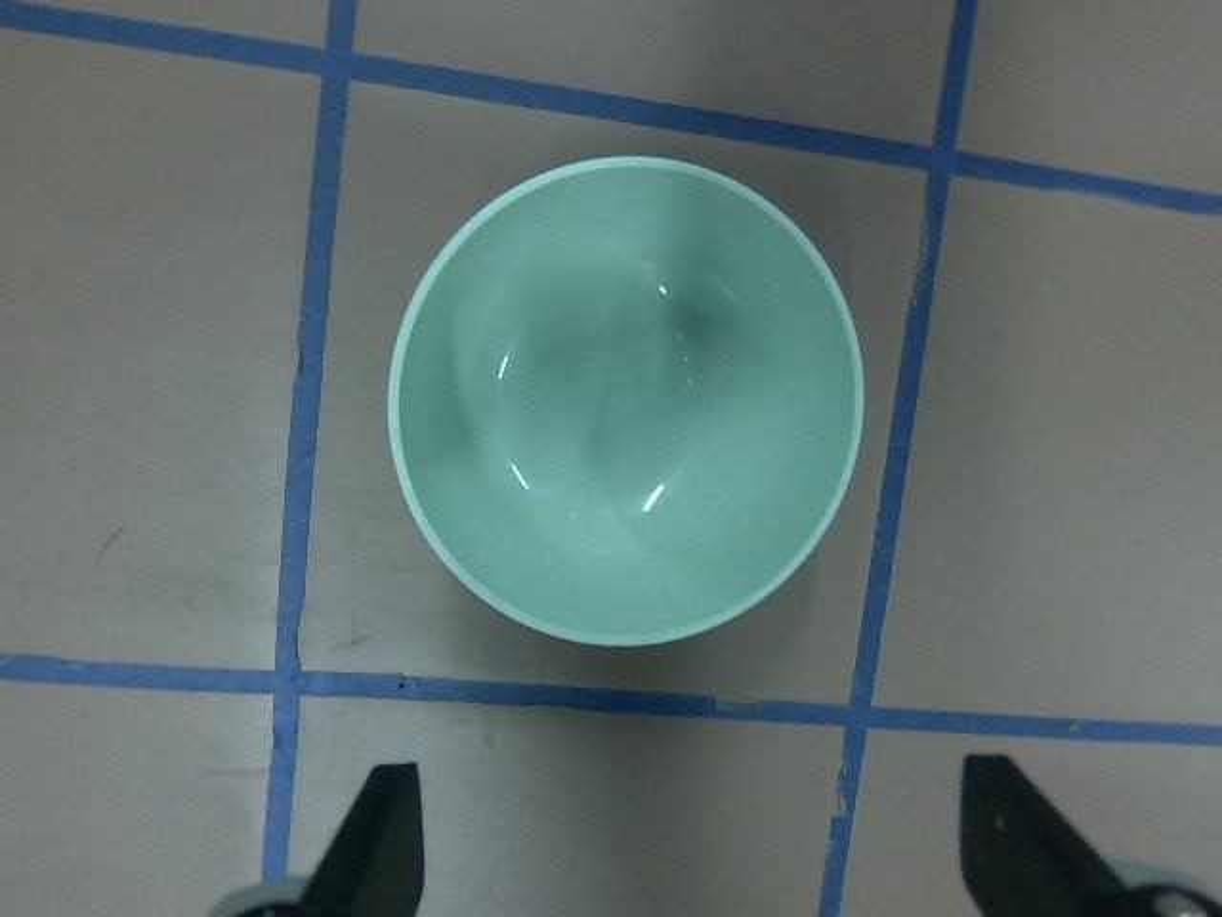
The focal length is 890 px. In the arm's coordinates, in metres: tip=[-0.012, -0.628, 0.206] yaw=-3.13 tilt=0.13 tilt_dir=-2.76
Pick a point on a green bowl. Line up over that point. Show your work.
Green bowl: pixel (629, 392)
Spot straight below the gripper: (606, 610)
Offset right in the picture ≈ 0.017 m
Offset up in the picture ≈ 0.073 m
Picture right, in the arm's axes = (cos(yaw), sin(yaw)) = (cos(-3.13), sin(-3.13)) = (-1.000, -0.012)
Picture up, in the arm's axes = (-sin(yaw), cos(yaw)) = (0.012, -1.000)
Move = offset right × picture right + offset up × picture up = 0.017 × (-1.000, -0.012) + 0.073 × (0.012, -1.000) = (-0.016, -0.073) m
New position = tip + move = (-0.012, -0.628) + (-0.016, -0.073) = (-0.028, -0.701) m
Distance to move = √((-0.016)² + (-0.073)²) = 0.075 m
Lined up before the move (within 0.02 m)? 0.075 ≥ 0.02, so no
